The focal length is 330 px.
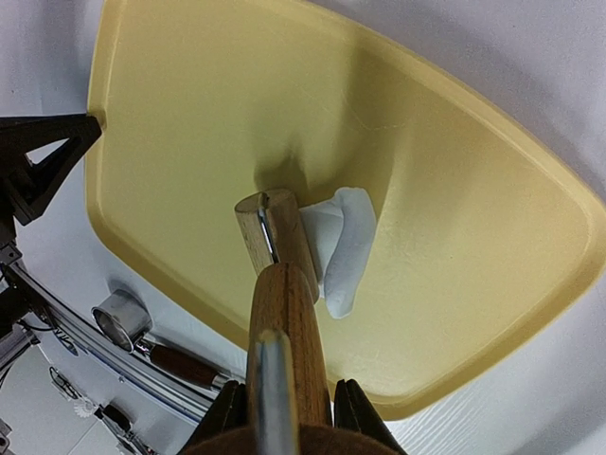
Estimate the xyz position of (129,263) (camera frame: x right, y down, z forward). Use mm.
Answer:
(-140, 30, 249)

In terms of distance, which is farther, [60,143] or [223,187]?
[60,143]

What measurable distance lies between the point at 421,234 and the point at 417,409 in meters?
0.144

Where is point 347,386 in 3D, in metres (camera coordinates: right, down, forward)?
(0.014, 0.044, 0.083)

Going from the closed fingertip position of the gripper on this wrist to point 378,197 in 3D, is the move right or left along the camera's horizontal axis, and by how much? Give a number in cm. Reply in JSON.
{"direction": "right", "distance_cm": 3.7}

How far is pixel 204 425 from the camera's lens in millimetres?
67

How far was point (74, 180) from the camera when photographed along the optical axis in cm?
24.8

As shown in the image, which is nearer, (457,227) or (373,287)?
(457,227)

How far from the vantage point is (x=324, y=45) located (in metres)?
0.126

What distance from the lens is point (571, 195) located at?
0.111 metres

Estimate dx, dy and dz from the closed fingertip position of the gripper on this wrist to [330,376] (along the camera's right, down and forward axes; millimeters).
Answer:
(24, 63, 138)

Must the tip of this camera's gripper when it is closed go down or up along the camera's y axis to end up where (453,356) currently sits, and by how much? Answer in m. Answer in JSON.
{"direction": "down", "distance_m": 0.030}

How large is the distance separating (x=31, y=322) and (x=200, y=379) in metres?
0.607

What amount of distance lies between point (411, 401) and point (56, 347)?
2.462 feet

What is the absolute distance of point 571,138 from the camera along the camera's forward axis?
4.02 inches

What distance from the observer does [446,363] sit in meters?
0.184

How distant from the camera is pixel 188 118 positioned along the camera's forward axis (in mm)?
170

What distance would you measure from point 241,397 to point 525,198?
13.9cm

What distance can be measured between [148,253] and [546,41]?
285 millimetres

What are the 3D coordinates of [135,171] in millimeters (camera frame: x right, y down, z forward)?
(-111, -39, 207)

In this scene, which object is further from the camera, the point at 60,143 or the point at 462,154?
the point at 60,143

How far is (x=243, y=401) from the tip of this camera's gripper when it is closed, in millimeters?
22

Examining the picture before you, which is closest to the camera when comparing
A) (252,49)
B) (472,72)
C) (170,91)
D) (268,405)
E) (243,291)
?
(268,405)

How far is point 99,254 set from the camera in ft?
0.939

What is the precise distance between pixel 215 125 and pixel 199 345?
21.2 cm

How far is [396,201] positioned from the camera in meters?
0.149

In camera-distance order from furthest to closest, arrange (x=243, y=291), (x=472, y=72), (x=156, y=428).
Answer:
(x=156, y=428) → (x=243, y=291) → (x=472, y=72)
